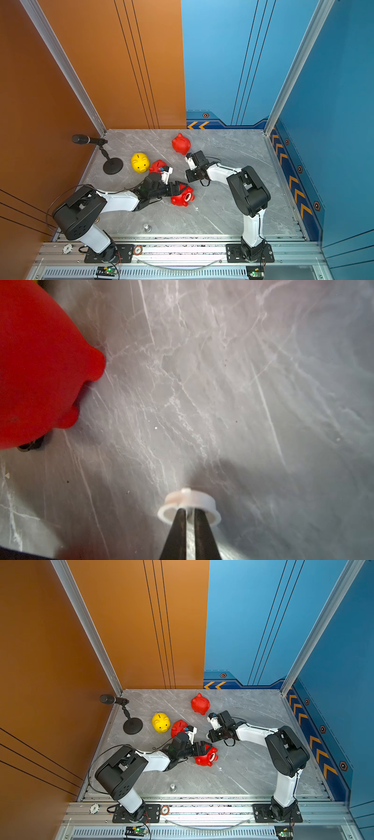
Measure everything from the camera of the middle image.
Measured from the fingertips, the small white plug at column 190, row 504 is 0.007 metres away.
